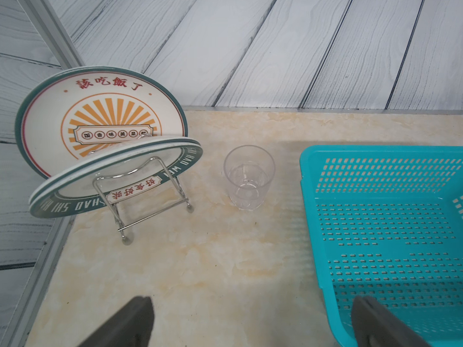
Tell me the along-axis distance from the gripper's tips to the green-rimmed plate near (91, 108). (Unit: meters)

The green-rimmed plate near (91, 108) is 0.216m ahead.

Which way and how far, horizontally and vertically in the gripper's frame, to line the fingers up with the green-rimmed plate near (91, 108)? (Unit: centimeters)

Shift 19.3cm left and 3.9cm up.

